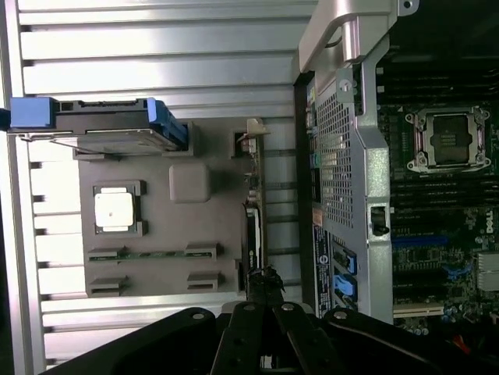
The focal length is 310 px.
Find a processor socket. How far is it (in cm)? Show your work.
Position in the image: (449, 134)
Edges: (414, 141), (484, 139)
Apparent size = √((484 - 414)² + (141 - 139)²) = 70 px
True size ≈ 8.4 cm
Distance from the camera = focal length × true size / apparent size = 310 × 8.4 / 70 = 37.2 cm
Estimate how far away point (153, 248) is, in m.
0.363
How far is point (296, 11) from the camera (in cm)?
36.3
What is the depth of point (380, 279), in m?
0.207
